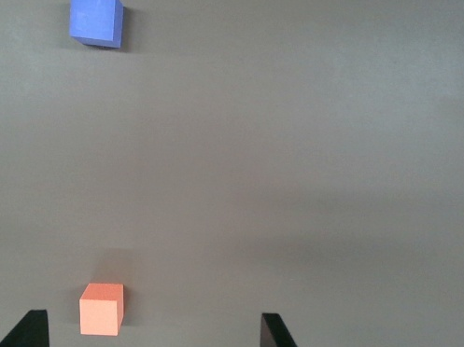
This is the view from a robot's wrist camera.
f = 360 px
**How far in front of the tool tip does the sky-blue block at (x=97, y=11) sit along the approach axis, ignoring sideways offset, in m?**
0.350

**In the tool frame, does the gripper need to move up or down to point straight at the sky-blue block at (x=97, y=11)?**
up

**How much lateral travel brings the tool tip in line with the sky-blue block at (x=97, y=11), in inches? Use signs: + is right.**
-3.9

